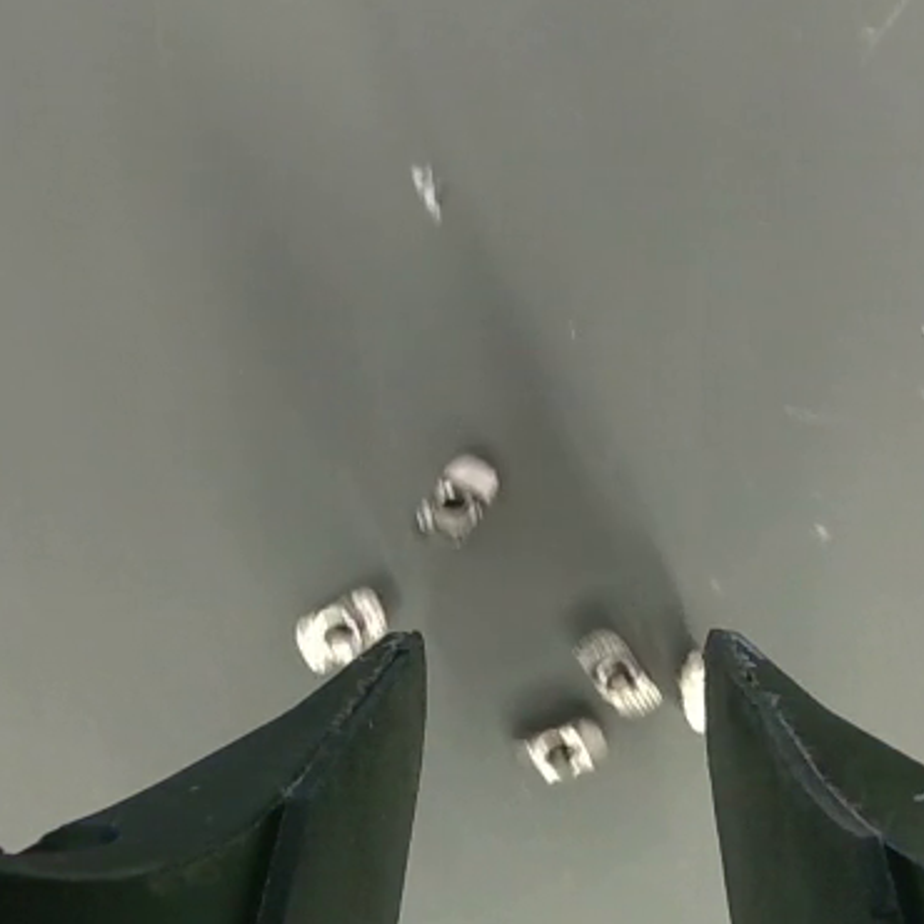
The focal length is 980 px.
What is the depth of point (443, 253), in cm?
14.2
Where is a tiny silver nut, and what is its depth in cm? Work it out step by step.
Location: (568, 752)
Opposite edges: (531, 763), (604, 739)
Apparent span = √((604 − 531)² + (763 − 739)²) = 77 px
True span ≈ 1.3 cm
Distance from the camera = focal length × true span ÷ apparent span = 980 × 1.3 ÷ 77 = 16.5 cm
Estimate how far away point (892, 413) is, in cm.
15.1
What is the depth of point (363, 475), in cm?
15.1
